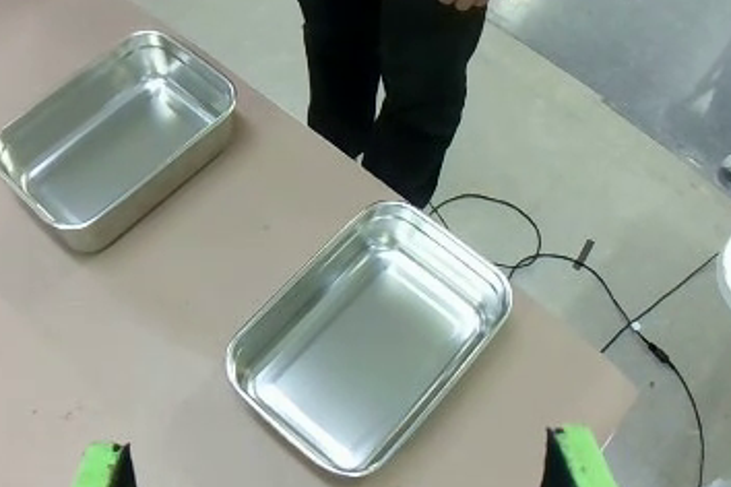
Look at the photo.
To remove the tray at (122,135) from the shot by discarding one half, left or right, which half goes?
Left.

Assuming grippers parked at each side edge of the image and the closer one picks things up, will the left gripper pick up the tray at (122,135)?
Yes.

